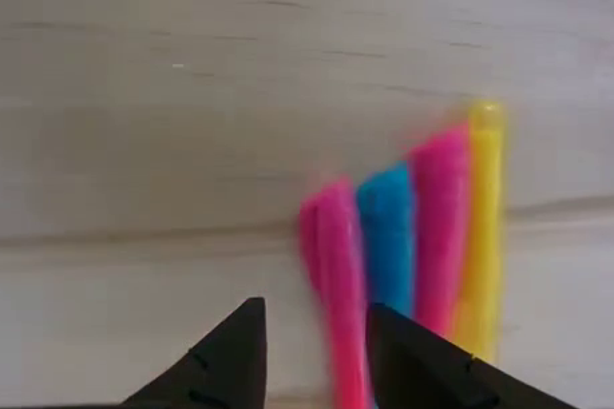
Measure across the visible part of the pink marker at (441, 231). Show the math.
Actual span ~ 1.3 cm
Edge pixels: (416, 231), (466, 231)
Span in the image = 466 - 416 = 50 px
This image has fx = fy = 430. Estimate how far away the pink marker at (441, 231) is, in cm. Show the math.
Distance = focal length * actual span / span in the image = 430 * 1.3 / 50 = 11.2 cm
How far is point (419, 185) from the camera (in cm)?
11.3
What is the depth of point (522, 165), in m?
0.122
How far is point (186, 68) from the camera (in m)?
0.100
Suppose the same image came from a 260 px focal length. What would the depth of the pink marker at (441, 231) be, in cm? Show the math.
Distance = focal length * actual span / span in the image = 260 * 1.3 / 50 = 6.8 cm
